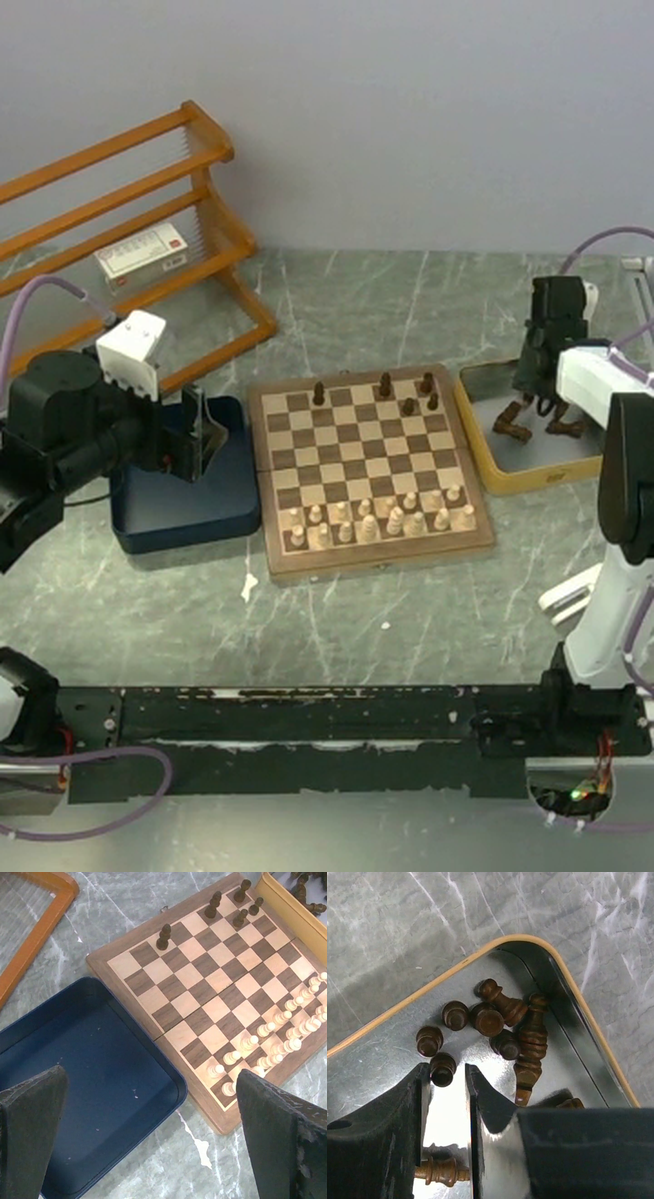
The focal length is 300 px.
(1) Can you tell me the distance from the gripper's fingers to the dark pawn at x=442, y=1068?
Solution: around 8 millimetres
